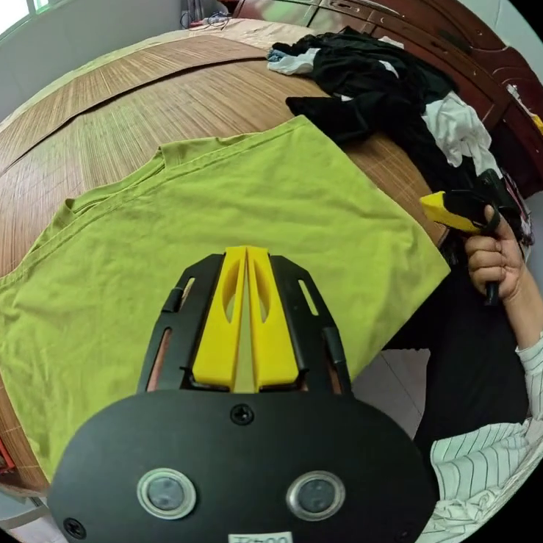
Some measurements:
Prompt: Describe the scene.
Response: A lime-green garment is spread on a brown slatted mat, with a black and yellow gripper in front of it. A pile of black and white clothes lies at the back right, near dark reddish wood. On the right, a person in a striped sleeve holds another black and yellow gripper device.

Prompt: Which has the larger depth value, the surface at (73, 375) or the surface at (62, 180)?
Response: The surface at (62, 180)

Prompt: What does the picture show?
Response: A gripper's view of a lime-green garment laid on a slatted mat, with a person's hand holding a similar device and a pile of clothes nearby.

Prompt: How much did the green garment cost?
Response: Can't tell from the photo.

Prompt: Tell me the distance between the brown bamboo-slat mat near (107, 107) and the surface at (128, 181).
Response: 17.0 inches

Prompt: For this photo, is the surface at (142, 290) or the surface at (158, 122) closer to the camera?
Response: The surface at (142, 290)

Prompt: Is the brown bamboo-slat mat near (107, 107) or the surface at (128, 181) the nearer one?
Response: The surface at (128, 181)

